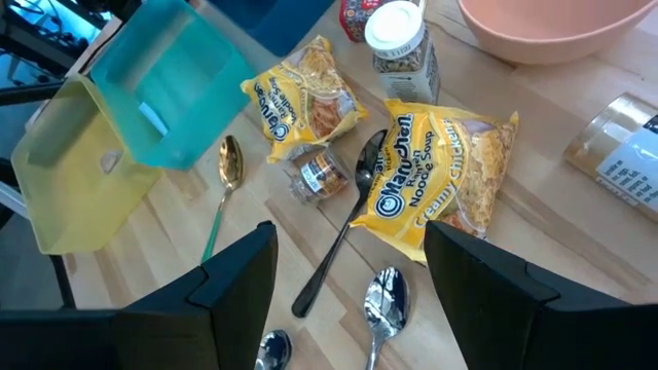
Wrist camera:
The front-to-back separation from the surface at 443,247 back to the pink bowl at pixel 544,30 is twenty-one centimetres.
From the lens, the white-capped jar at pixel 399,41 is about twenty-five centimetres away.
The z-distance from the camera to the surface at 152,174 is forty-seven centimetres.
Comparing the surface at 208,305 with the surface at 112,106, the nearer to the camera is the surface at 208,305.
